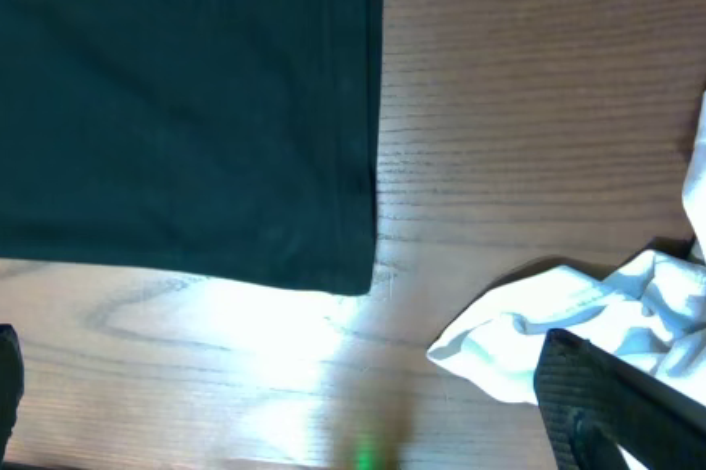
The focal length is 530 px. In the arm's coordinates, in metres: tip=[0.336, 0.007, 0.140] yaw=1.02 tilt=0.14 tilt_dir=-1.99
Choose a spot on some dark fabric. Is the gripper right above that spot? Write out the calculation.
Dark fabric: pixel (73, 76)
Spot straight below the gripper: (329, 108)
Error right in the image ≈ -0.123 m
Error up in the image ≈ 0.008 m
Image right, in the arm's axes = (cos(yaw), sin(yaw)) = (cos(1.02), sin(1.02)) = (0.523, 0.852)
Image up, in the arm's axes = (-sin(yaw), cos(yaw)) = (-0.852, 0.523)
Move = error right × image right + error up × image up = -0.123 × (0.523, 0.852) + 0.008 × (-0.852, 0.523) = (-0.071, -0.101) m
Target = tip + move = (0.336, 0.007) + (-0.071, -0.101) = (0.265, -0.094) m
Length of the move = √((-0.071)² + (-0.101)²) = 0.123 m
Lined up (within 0.02 m)? 0.123 ≥ 0.02, so no
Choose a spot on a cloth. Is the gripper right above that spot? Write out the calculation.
Cloth: pixel (695, 316)
Spot straight below the gripper: (329, 108)
Error right in the image ≈ 0.164 m
Error up in the image ≈ -0.079 m
Image right, in the arm's axes = (cos(yaw), sin(yaw)) = (cos(1.02), sin(1.02)) = (0.523, 0.852)
Image up, in the arm's axes = (-sin(yaw), cos(yaw)) = (-0.852, 0.523)
Move = error right × image right + error up × image up = 0.164 × (0.523, 0.852) + (-0.079) × (-0.852, 0.523) = (0.153, 0.098) m
Target = tip + move = (0.336, 0.007) + (0.153, 0.098) = (0.489, 0.105) m
Length of the move = √(0.153² + 0.098²) = 0.182 m
Lined up (within 0.02 m)? 0.182 ≥ 0.02, so no
